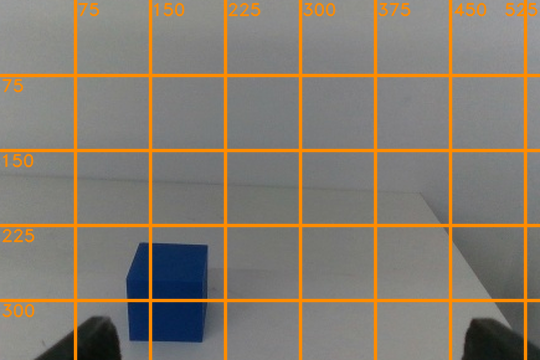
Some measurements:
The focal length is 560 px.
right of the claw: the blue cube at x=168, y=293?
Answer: no
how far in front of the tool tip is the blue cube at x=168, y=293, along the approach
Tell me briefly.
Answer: It's 22.9cm.
